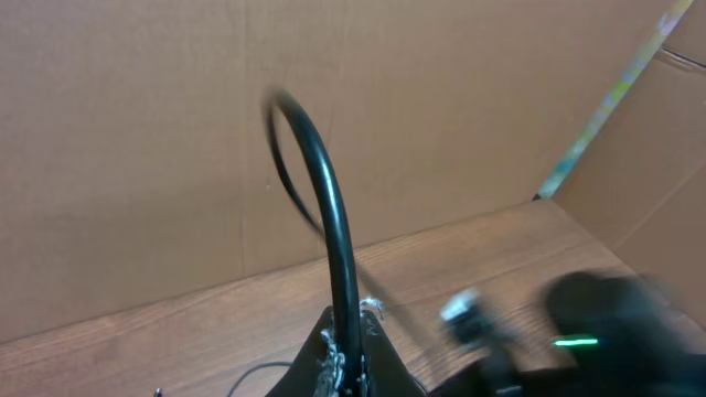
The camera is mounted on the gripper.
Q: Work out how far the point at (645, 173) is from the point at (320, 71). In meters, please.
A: approximately 0.830m
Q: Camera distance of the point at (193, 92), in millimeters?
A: approximately 433mm
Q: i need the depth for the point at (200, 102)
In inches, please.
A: approximately 17.5in
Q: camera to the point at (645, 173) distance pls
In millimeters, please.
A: approximately 844mm
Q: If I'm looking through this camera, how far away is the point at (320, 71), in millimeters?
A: approximately 487mm
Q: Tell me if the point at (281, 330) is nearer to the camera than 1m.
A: yes
